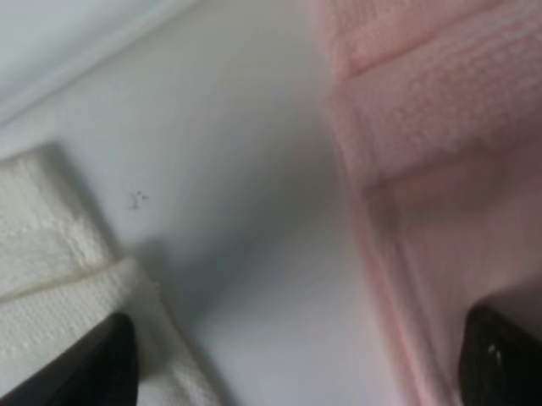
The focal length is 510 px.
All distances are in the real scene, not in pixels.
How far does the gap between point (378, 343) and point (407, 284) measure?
0.079 ft

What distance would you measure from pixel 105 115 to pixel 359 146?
0.171ft

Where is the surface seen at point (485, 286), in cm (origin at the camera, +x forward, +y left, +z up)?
(11.0, -4.6, -1.8)

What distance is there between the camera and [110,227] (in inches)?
4.47

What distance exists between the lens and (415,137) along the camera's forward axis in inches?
4.03

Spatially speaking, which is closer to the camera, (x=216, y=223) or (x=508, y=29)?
(x=508, y=29)

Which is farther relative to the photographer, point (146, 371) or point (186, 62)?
point (146, 371)

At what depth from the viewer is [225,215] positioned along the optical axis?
0.114 metres

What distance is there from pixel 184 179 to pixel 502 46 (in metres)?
0.067

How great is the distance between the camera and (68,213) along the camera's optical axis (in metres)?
0.111

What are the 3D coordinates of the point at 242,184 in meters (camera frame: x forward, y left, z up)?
(0.112, 0.006, 0.003)

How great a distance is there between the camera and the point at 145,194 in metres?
0.112

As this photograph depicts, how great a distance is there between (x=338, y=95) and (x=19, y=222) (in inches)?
2.84

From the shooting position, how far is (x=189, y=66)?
0.335 feet

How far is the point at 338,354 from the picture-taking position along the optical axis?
0.131 m

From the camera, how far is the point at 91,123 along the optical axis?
4.14 inches

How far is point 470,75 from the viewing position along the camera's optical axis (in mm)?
97

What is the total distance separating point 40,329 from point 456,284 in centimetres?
9.3

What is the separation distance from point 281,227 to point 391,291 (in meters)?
0.029

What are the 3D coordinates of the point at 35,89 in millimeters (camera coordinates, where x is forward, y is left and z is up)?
(102, 46, 22)
